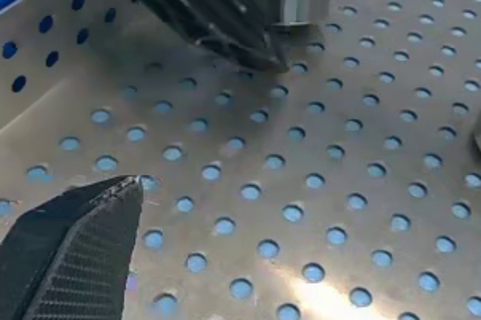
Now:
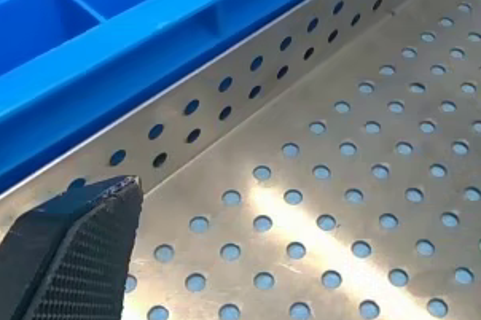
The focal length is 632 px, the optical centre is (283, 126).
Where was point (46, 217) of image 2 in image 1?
on the gripper
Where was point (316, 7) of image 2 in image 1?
out of view
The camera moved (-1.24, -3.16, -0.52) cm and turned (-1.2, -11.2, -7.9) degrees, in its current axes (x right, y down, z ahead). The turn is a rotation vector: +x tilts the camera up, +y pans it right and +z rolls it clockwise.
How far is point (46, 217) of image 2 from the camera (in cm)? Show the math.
Match in image 1: it moves with the camera, so can't triangulate
Depth by eye ≈ 7.8 cm
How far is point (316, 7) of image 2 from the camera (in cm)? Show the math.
Match in image 1: out of view, so can't triangulate
Depth by eye ≈ 24.7 cm
